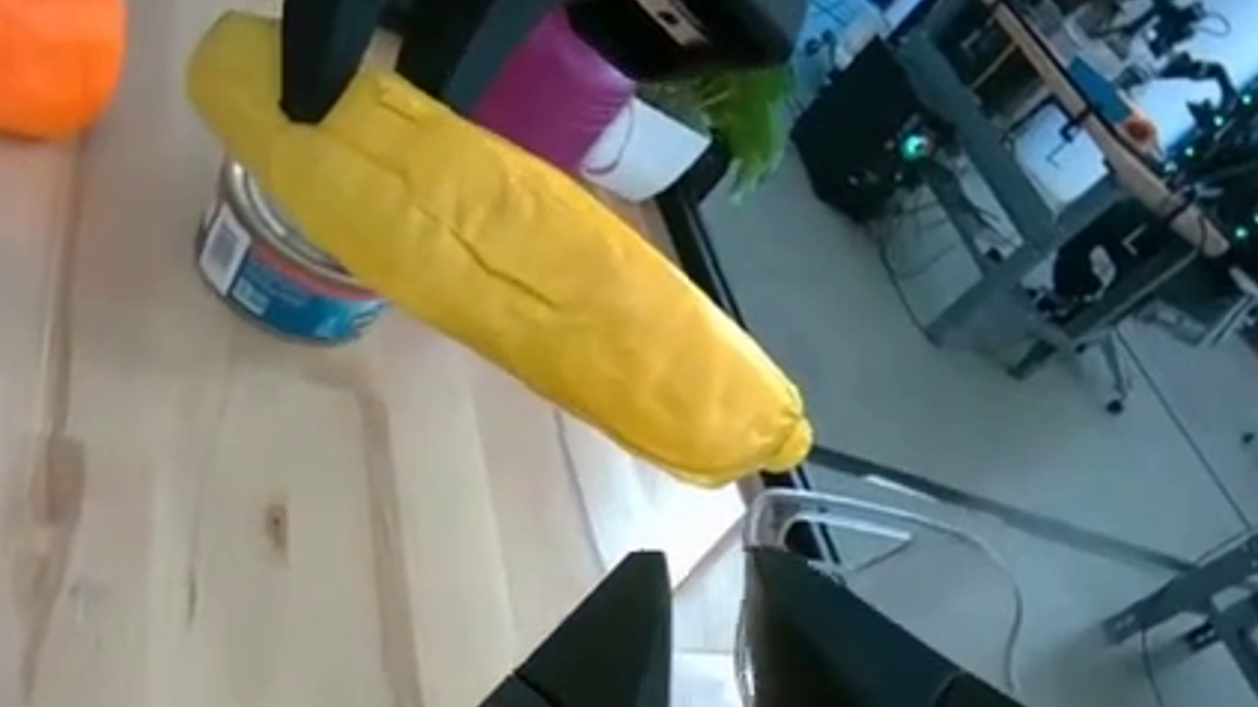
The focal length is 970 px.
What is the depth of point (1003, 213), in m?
3.465
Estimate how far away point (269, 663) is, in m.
0.302
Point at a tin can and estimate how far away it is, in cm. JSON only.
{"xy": [272, 275], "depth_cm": 36.4}
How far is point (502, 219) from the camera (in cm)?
16.8
